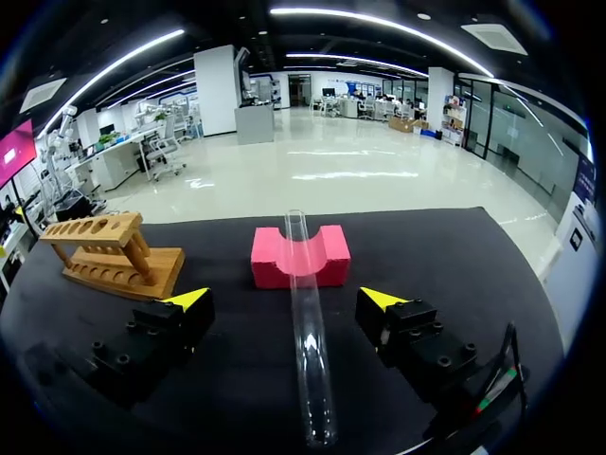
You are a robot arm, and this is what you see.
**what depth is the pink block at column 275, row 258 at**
The pink block at column 275, row 258 sits about 0.155 metres away.

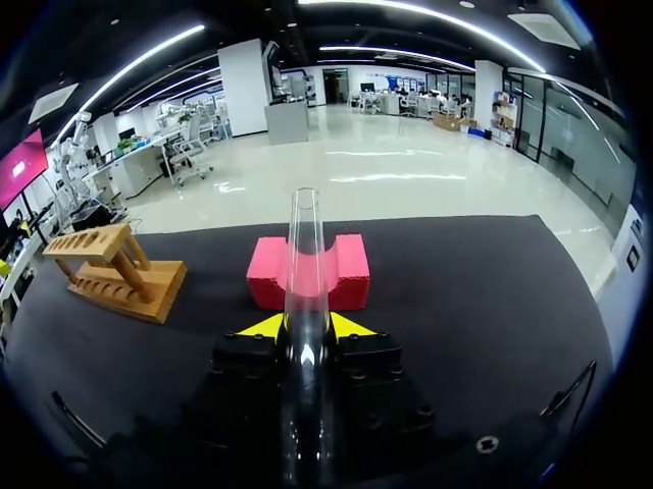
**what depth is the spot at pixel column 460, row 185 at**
The spot at pixel column 460, row 185 sits about 2.048 metres away.

